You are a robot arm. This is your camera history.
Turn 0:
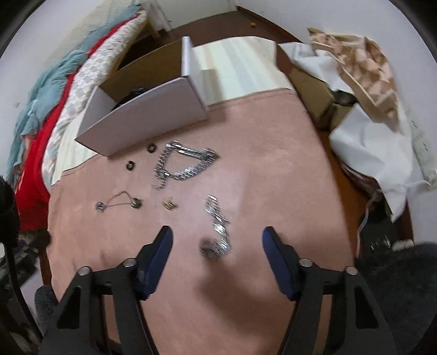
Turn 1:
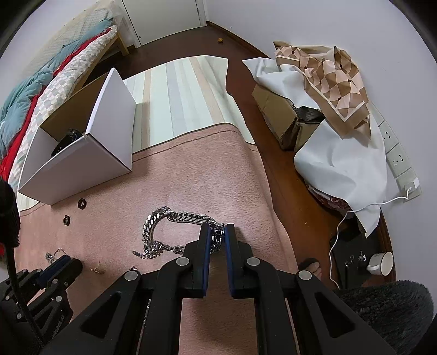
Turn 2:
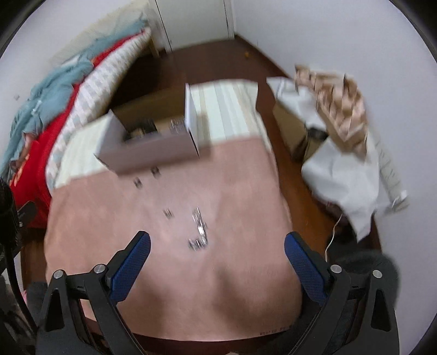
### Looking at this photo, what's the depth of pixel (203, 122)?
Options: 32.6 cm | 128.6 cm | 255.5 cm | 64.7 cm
32.6 cm

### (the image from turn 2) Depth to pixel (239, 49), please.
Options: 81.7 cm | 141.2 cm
141.2 cm

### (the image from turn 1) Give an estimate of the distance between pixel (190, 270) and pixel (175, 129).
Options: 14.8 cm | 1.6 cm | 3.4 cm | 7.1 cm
14.8 cm

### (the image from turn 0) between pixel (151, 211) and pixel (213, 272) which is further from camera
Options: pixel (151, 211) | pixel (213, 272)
pixel (151, 211)

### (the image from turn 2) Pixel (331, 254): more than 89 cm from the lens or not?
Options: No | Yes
No

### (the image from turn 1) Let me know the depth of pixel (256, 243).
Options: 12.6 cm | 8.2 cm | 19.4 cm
12.6 cm

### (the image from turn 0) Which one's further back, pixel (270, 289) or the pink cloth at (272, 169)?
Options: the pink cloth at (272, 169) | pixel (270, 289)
the pink cloth at (272, 169)

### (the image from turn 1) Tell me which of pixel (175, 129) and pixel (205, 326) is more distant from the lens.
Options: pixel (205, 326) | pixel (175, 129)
pixel (175, 129)

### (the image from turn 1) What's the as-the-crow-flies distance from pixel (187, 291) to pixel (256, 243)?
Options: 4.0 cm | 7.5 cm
7.5 cm

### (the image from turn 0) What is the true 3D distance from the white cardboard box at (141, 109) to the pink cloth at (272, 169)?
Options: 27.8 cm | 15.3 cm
15.3 cm

